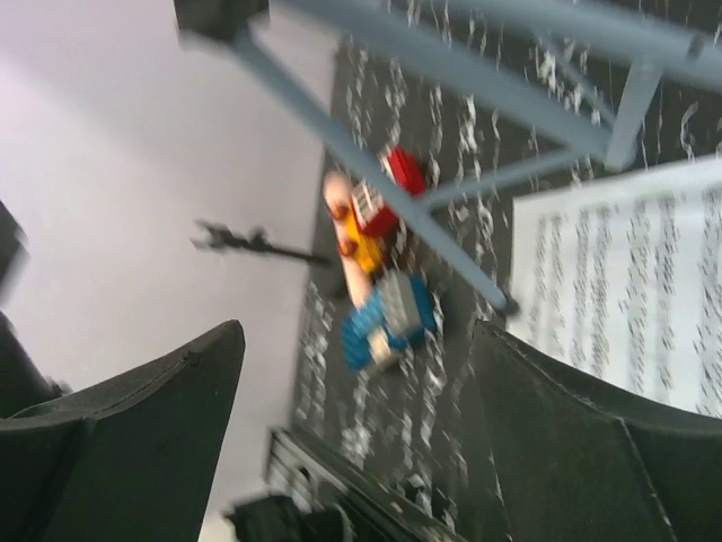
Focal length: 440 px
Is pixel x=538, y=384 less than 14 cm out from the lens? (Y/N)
Y
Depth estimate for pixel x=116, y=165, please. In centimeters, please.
70.7 cm.
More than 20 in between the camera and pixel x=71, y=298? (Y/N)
Y
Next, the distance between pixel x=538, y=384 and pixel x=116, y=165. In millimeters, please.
It's about 777 mm.
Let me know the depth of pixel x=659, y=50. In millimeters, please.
That's 161 mm.
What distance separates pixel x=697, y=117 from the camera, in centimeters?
About 27.9 cm from the camera.
